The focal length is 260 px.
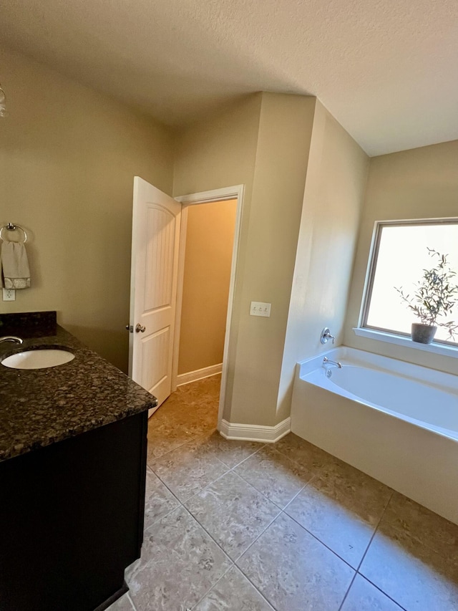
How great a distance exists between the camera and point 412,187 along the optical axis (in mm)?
2455

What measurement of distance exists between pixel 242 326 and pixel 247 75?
1655mm

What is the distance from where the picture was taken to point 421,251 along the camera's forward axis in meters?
2.53

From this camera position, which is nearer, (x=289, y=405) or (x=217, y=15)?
(x=217, y=15)

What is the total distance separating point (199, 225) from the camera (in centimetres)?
283

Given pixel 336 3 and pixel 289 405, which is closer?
pixel 336 3

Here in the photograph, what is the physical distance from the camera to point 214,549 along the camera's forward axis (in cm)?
131

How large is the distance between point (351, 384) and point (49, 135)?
10.6 ft

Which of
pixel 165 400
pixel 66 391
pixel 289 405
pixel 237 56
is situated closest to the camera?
pixel 66 391

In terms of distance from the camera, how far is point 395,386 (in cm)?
247

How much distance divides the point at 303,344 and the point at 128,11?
234cm

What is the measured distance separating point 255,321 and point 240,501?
45.7 inches

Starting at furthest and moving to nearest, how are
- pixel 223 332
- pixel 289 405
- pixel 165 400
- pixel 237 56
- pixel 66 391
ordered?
pixel 223 332
pixel 165 400
pixel 289 405
pixel 237 56
pixel 66 391

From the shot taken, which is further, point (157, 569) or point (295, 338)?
point (295, 338)

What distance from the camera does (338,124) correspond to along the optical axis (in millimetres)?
2098

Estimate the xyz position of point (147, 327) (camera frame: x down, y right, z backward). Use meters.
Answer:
(0.18, -0.66, -2.11)

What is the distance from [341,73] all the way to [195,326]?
2.44 m

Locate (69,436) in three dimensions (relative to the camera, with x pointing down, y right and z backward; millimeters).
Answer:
(393, -478, -784)

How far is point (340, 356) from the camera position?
284cm

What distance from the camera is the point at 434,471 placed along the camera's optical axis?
1.63 metres

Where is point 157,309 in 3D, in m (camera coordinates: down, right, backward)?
(0.03, -0.62, -2.28)

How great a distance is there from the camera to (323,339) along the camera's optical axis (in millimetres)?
2535

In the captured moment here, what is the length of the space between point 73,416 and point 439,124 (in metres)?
2.99
